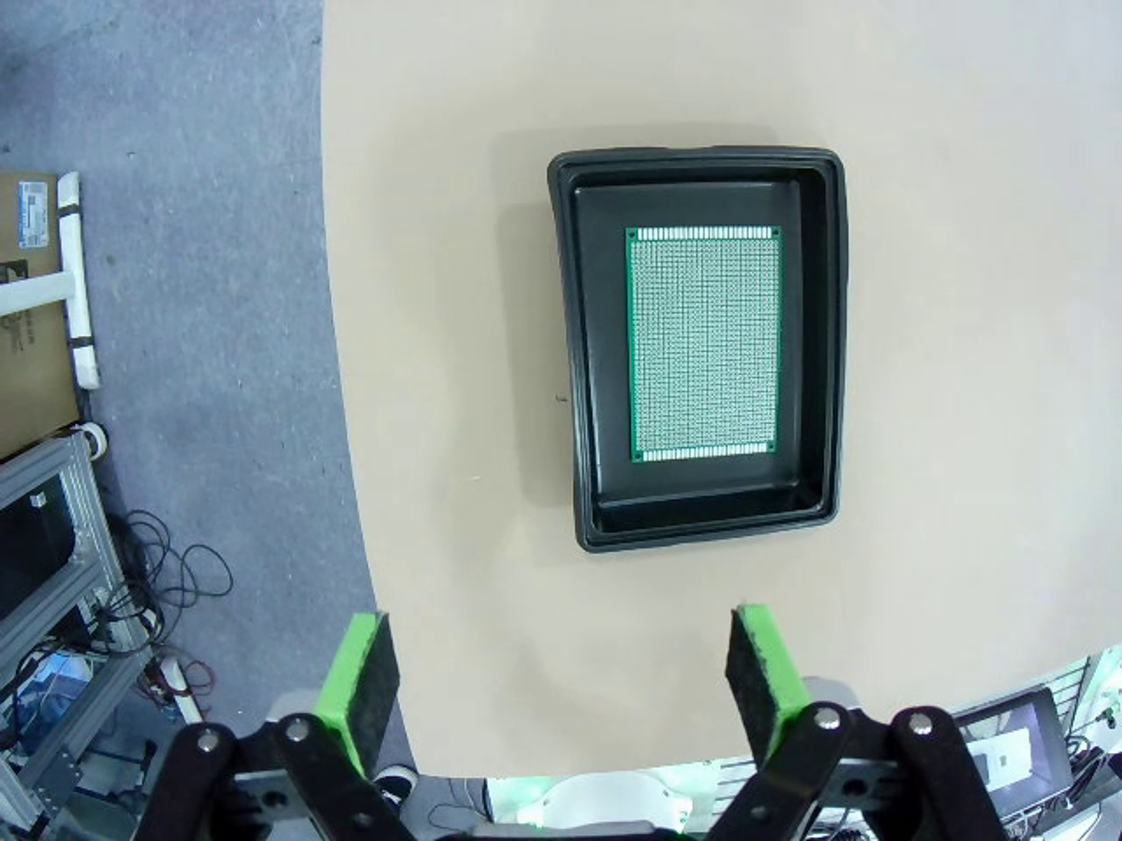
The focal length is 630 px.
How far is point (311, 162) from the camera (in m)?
1.063
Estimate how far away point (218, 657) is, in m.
1.421
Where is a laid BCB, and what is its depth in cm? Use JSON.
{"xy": [707, 346], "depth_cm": 31.2}
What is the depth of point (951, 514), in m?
0.353
